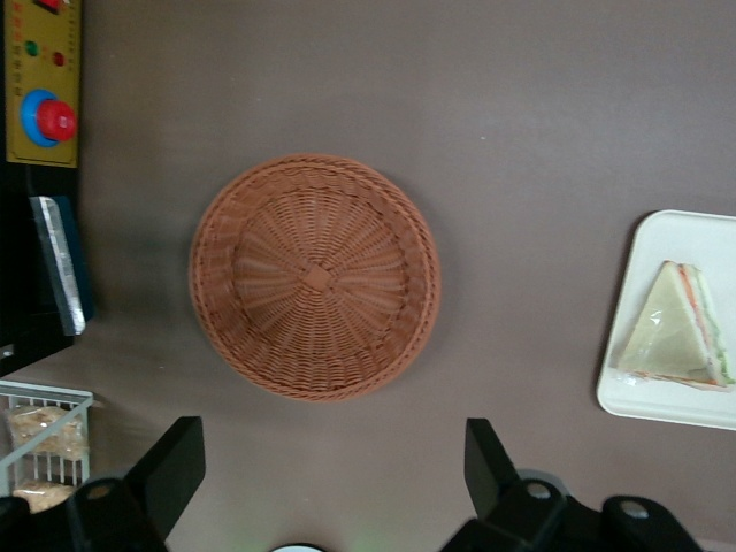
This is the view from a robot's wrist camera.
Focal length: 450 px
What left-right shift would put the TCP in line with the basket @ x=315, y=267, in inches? 2.1 inches left, more or less.
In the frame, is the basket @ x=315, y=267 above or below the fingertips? In the frame, the basket @ x=315, y=267 is above the fingertips.
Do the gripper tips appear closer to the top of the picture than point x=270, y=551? Yes.
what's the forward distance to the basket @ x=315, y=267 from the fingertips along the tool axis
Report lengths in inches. It's 15.7 inches.
